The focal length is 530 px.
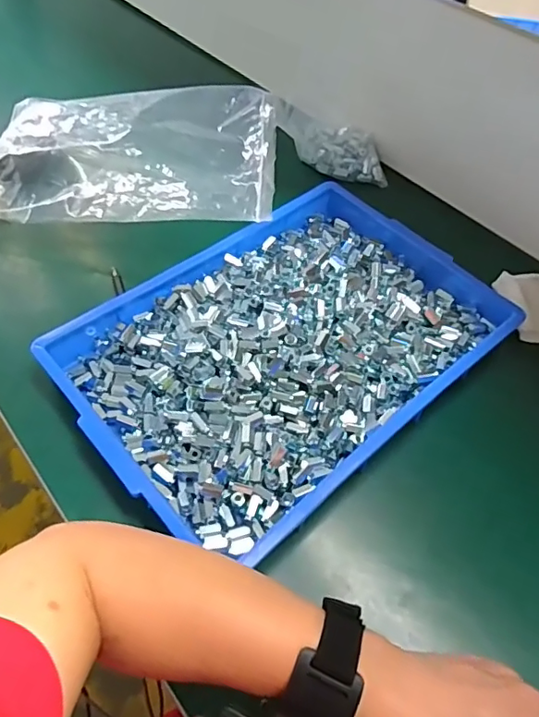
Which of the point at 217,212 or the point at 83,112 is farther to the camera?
the point at 83,112

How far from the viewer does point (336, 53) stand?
2.604 ft

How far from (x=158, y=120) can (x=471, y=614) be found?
0.629 meters

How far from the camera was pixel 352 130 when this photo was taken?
2.556 feet

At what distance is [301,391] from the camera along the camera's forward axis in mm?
520

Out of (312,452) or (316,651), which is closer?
(316,651)

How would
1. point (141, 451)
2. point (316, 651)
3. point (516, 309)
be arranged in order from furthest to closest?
point (516, 309), point (141, 451), point (316, 651)

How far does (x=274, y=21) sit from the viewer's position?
34.82 inches

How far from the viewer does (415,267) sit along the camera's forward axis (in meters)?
0.638

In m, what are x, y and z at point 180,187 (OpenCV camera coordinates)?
(-0.107, -0.206, 0.628)

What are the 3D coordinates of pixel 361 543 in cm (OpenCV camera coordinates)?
(8.0, 16.2, 48.1)

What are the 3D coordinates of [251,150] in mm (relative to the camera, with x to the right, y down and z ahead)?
(-22, -261, 656)

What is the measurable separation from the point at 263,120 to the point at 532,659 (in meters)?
0.610

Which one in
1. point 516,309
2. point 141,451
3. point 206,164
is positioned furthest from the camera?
point 206,164

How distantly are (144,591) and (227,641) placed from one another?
5.0cm

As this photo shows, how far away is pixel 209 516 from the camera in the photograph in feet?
1.482

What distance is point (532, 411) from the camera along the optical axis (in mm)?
577

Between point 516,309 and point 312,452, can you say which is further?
point 516,309

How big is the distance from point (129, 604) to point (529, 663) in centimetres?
31.8

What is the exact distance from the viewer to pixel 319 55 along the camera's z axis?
0.830m

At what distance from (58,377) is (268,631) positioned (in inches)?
12.22

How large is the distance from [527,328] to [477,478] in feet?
0.637

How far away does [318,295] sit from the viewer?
585 mm
